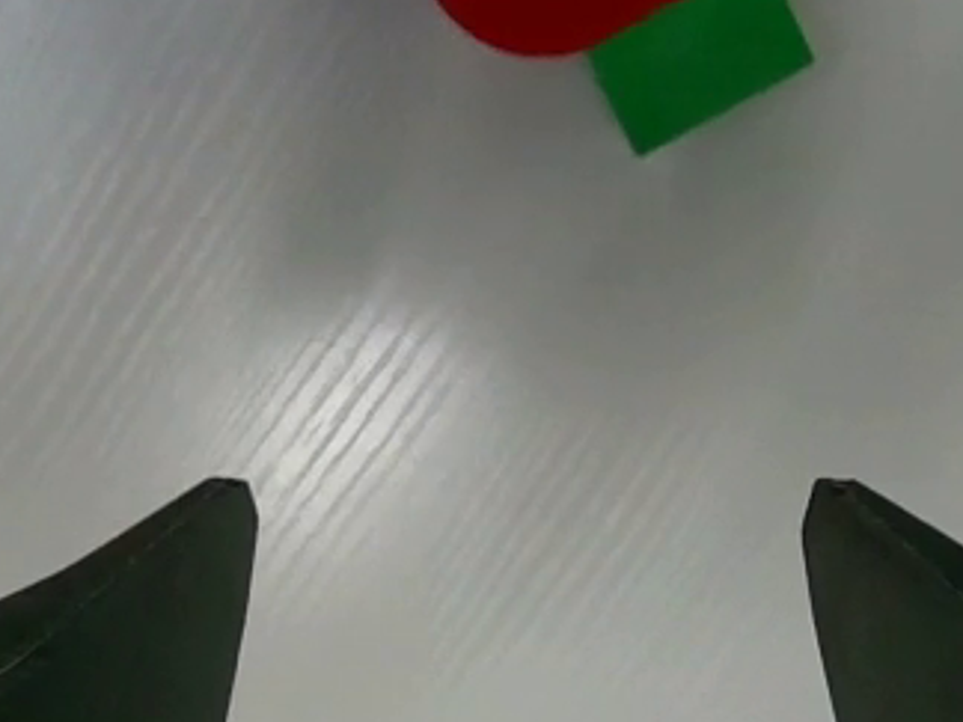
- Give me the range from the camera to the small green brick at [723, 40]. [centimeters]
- The depth is 18.0cm.
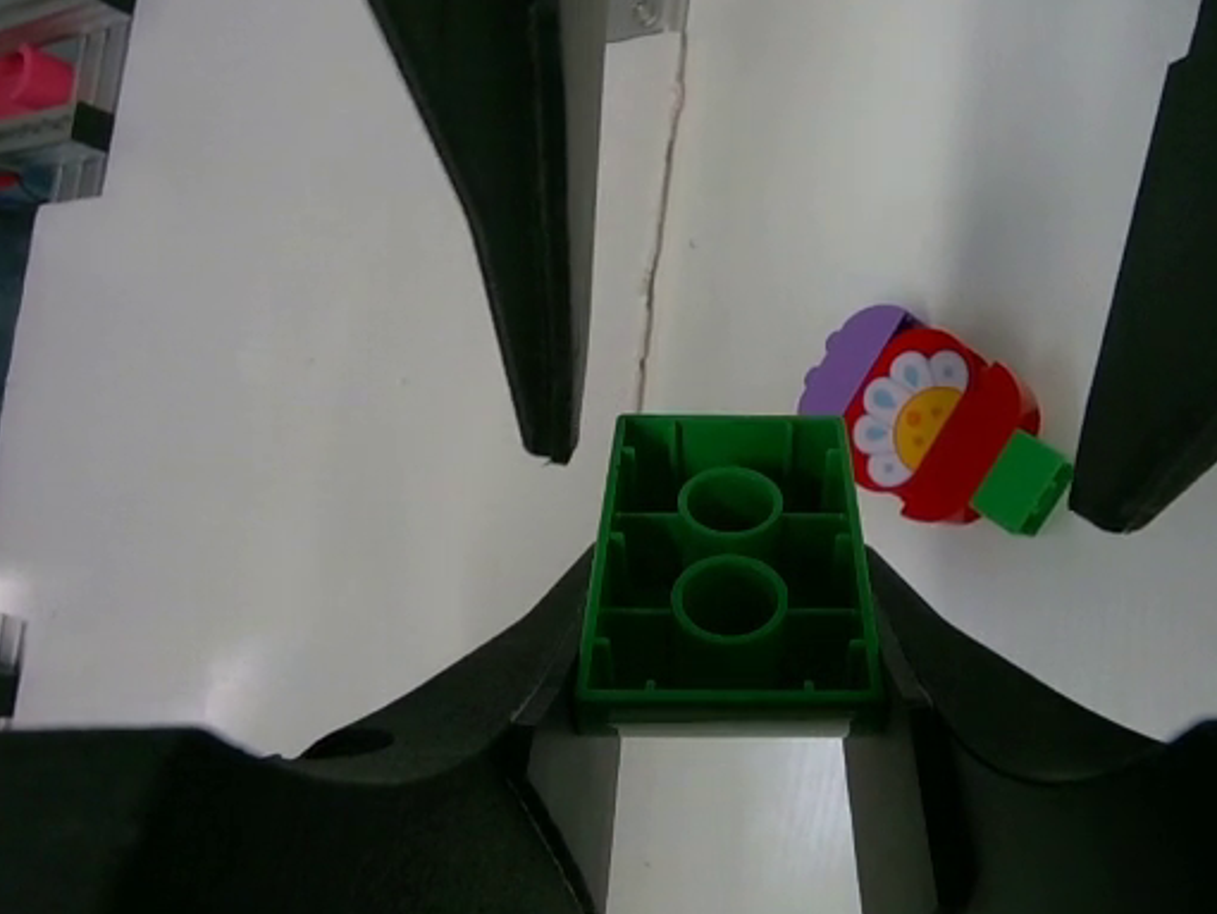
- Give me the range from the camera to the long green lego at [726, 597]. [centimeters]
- The depth is 11.3cm.
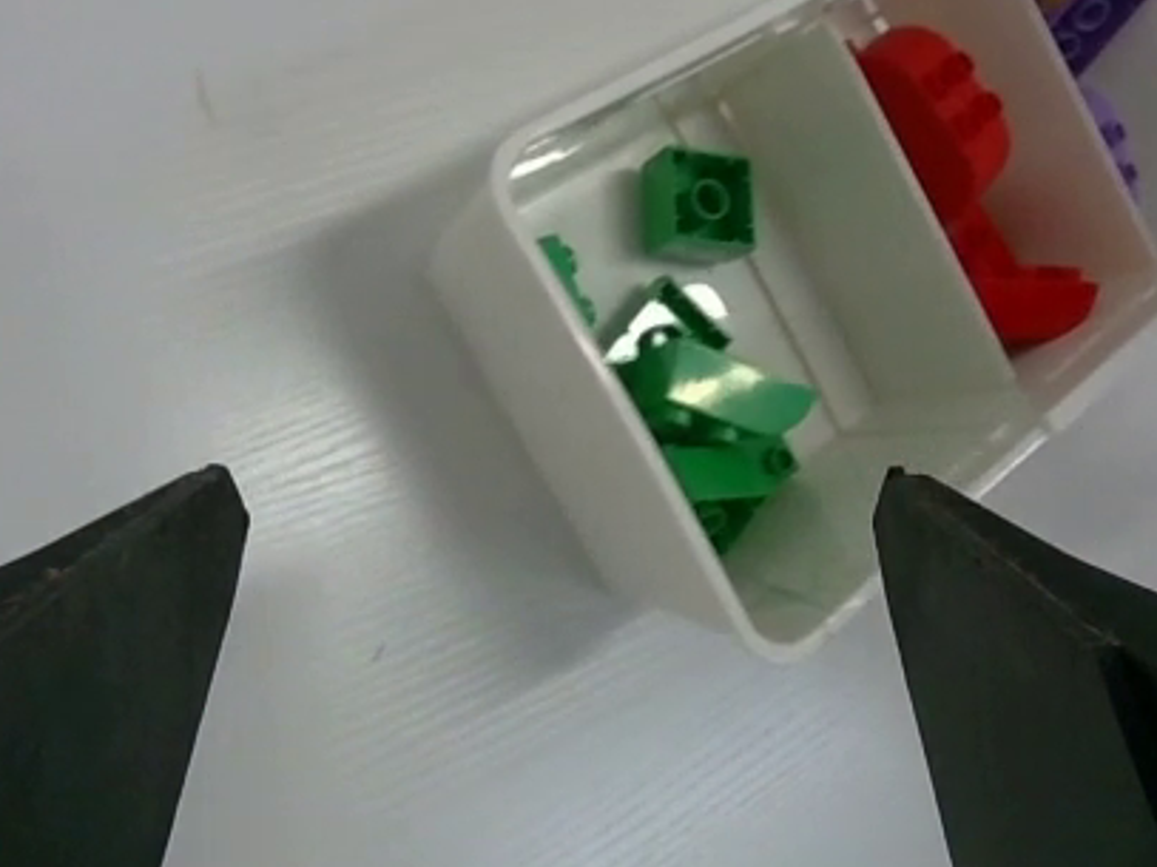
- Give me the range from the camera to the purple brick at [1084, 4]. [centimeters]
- The depth is 42.0cm.
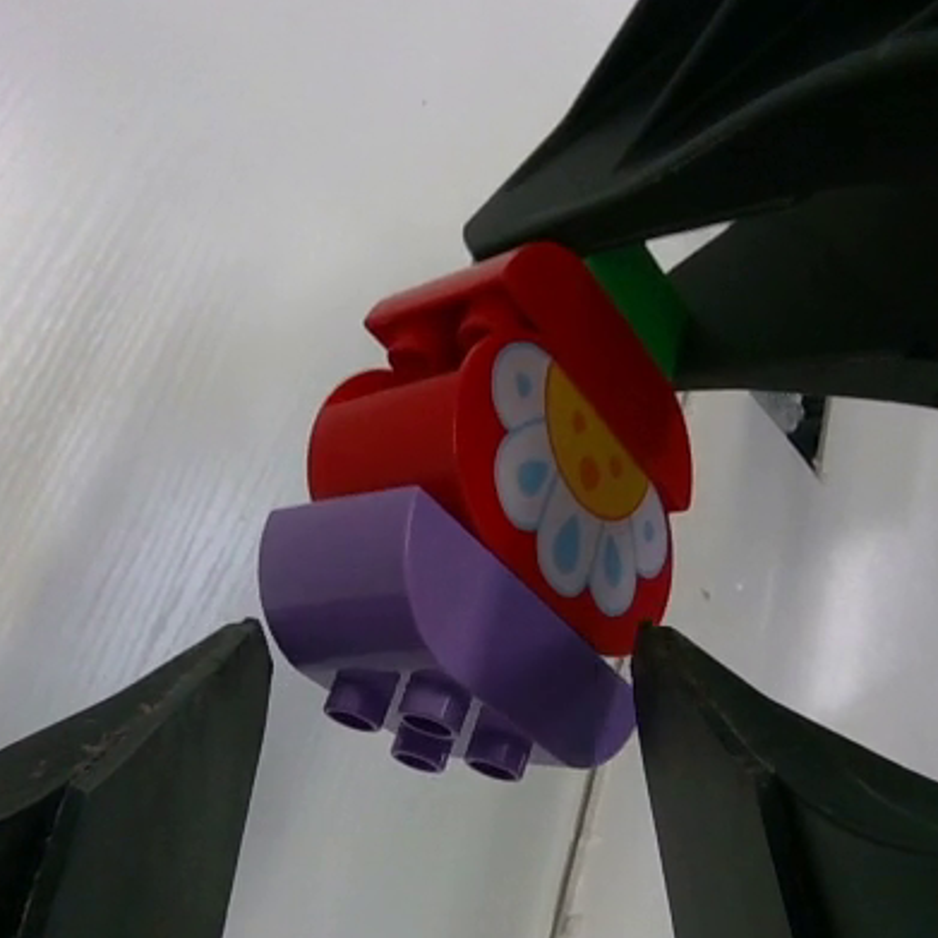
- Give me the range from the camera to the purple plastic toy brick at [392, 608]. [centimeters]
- The depth is 12.0cm.
